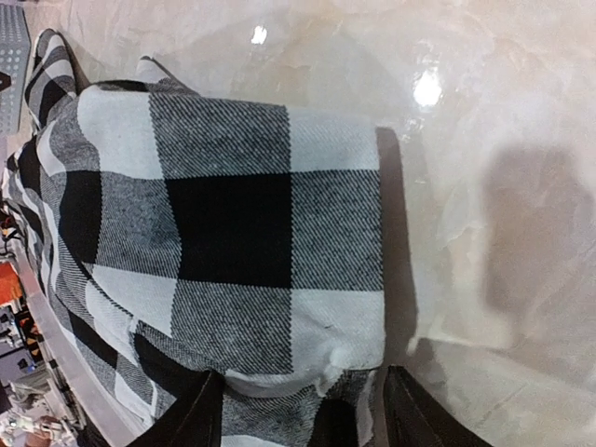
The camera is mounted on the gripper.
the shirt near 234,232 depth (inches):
3.7
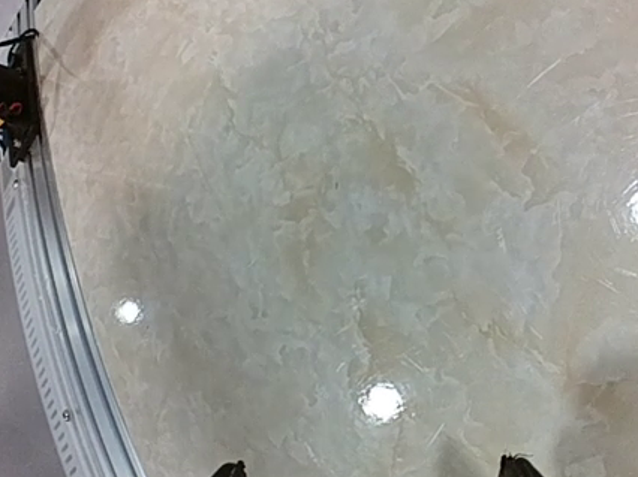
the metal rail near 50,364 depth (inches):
16.8
